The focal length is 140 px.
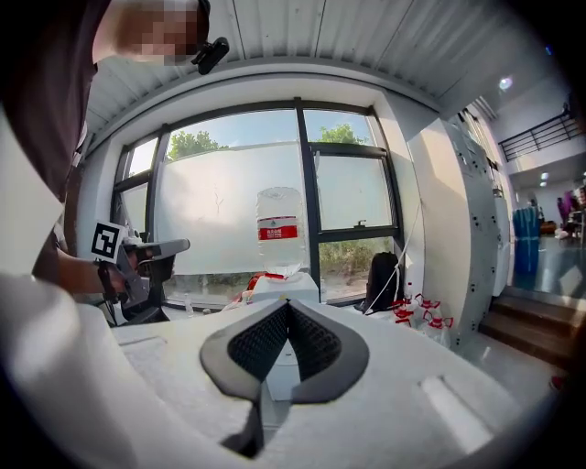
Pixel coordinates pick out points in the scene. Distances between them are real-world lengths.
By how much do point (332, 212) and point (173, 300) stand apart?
1867 mm

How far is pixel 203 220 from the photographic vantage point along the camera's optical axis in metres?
1.189

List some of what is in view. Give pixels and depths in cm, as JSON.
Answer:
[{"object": "dispenser", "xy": [286, 286], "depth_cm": 61.3}]

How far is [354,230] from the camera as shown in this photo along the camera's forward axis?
1.170m

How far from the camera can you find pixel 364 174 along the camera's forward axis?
120.7 centimetres

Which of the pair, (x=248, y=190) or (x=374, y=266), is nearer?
(x=374, y=266)

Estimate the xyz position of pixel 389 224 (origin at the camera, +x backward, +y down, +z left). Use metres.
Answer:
(-1.206, -0.073, -0.970)

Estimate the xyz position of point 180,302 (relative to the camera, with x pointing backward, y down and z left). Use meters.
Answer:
(-1.125, 0.731, 1.144)

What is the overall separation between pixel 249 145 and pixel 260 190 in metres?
0.494

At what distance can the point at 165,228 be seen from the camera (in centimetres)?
117.5

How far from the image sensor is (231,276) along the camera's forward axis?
1.186m

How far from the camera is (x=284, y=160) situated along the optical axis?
121.7cm

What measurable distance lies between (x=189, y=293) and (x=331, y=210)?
162.8cm

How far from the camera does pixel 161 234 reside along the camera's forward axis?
1.172 metres

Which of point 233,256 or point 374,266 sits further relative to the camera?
point 233,256

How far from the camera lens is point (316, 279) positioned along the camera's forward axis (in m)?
1.141

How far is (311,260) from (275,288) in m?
0.594
